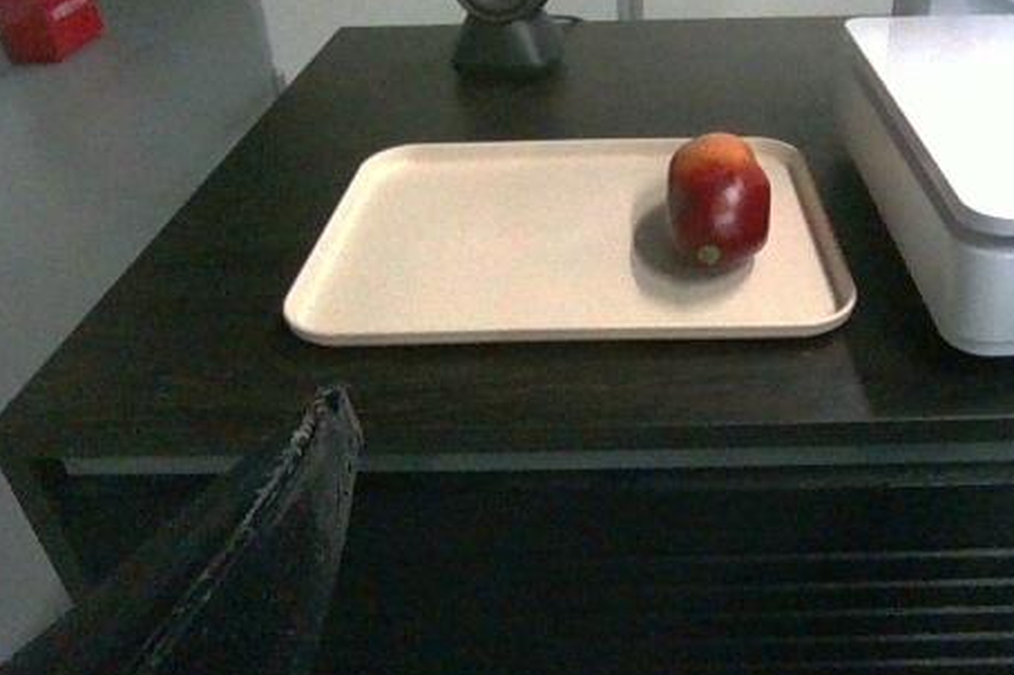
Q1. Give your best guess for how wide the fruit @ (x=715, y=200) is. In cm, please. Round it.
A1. 6

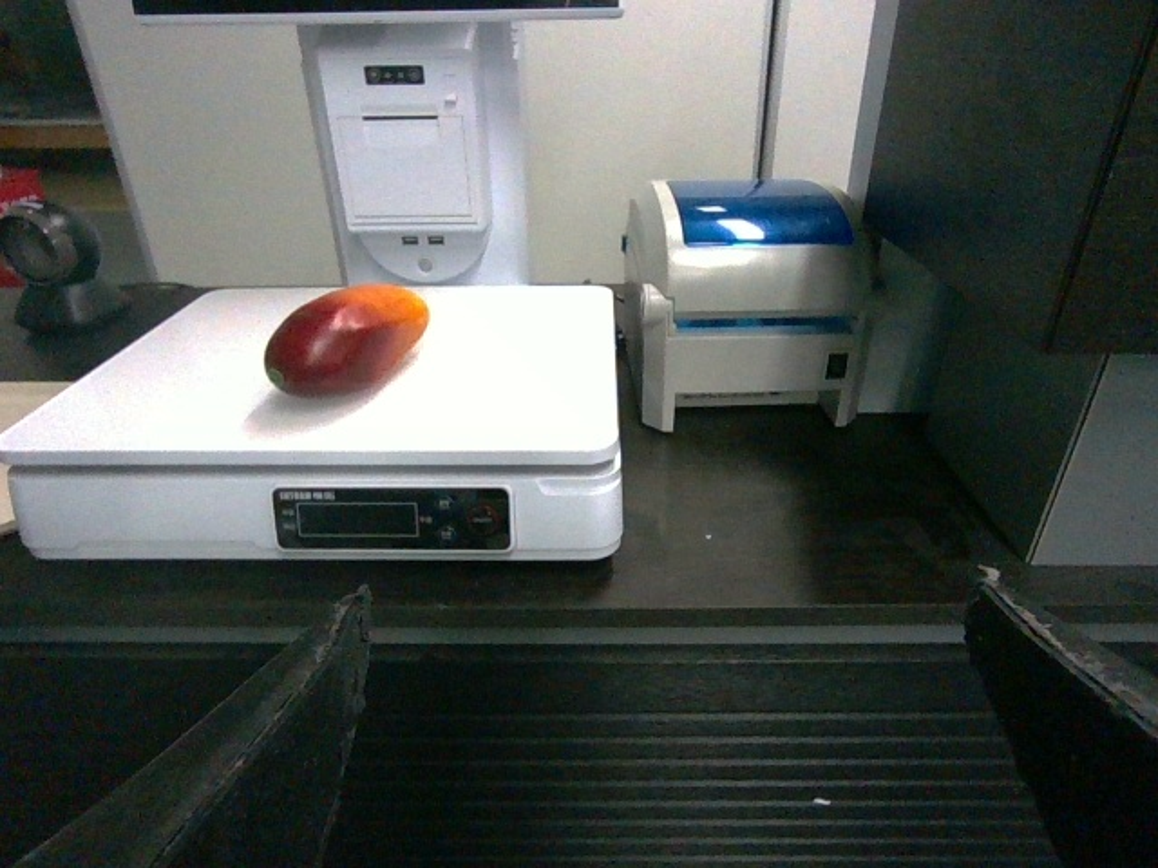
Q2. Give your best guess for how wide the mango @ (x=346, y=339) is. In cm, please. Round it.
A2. 6

